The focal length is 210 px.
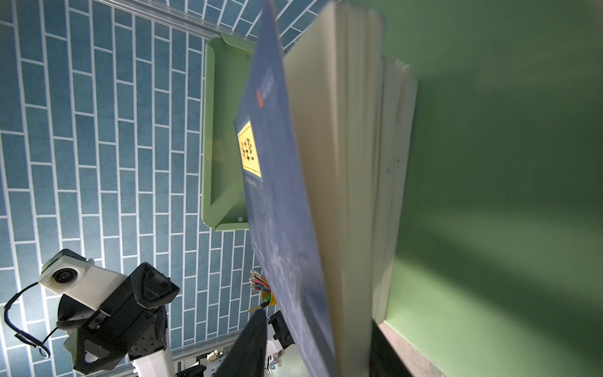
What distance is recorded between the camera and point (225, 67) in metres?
0.23

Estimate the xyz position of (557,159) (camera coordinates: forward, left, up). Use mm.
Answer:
(70, -82, 12)

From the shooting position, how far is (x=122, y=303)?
0.29 m

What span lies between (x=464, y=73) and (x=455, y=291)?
90mm

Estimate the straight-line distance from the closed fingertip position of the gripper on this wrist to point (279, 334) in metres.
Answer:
0.57

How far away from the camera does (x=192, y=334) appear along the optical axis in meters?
0.81

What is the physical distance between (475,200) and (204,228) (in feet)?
2.60

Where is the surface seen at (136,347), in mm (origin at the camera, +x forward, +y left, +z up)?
(362, 290, -238)

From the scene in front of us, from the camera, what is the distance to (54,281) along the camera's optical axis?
0.25 metres

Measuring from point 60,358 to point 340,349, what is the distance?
1.00 metres

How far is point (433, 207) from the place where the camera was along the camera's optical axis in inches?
4.10

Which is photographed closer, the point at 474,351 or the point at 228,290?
the point at 474,351

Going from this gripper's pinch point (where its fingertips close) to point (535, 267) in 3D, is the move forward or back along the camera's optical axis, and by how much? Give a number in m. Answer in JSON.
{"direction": "back", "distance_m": 0.021}

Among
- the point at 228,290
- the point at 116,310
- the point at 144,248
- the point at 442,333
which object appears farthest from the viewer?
the point at 228,290

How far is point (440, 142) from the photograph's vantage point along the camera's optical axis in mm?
102

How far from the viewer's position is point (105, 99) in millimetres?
561

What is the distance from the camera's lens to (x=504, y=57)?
0.08m

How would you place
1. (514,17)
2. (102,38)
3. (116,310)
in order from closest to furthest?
(514,17), (116,310), (102,38)

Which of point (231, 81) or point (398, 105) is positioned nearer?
point (398, 105)

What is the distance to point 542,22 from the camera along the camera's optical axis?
73mm

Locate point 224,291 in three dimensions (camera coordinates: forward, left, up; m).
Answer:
(0.832, 0.319, -0.343)

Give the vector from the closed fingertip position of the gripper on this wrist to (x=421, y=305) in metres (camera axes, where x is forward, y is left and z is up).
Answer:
(0.014, -0.059, -0.001)

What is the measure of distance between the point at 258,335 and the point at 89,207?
30.31 inches

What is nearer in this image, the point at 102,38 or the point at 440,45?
the point at 440,45

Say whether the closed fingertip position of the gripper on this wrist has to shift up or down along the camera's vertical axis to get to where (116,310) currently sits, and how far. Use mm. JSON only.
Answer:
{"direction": "down", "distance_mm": 90}

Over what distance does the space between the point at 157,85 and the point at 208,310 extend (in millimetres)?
736

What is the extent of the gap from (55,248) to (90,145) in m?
0.27
